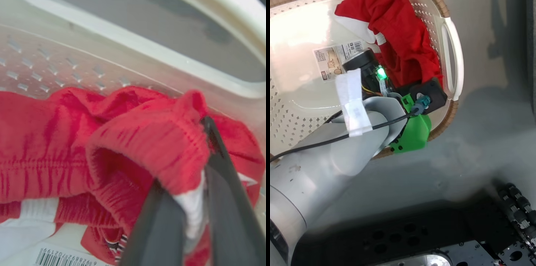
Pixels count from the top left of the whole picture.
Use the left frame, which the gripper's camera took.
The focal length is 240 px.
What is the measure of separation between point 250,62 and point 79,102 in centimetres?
9.0

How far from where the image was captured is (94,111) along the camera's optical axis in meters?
0.128

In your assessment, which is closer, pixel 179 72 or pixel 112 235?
pixel 179 72

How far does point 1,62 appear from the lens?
126 millimetres

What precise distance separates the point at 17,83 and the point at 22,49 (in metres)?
0.032

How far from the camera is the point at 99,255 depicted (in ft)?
0.611

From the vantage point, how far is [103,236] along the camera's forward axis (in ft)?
0.585

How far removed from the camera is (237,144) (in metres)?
0.104

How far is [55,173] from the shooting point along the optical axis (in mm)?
131

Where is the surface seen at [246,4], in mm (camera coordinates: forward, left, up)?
(54, -28, 33)

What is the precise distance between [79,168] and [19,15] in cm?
7.2

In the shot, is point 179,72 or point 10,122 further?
point 10,122

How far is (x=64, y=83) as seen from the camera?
135mm

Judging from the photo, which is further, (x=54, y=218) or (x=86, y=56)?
(x=54, y=218)

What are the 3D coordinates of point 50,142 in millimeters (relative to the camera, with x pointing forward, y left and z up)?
(132, 40, -4)

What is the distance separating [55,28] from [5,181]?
7.7cm

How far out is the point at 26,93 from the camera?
15.1 centimetres
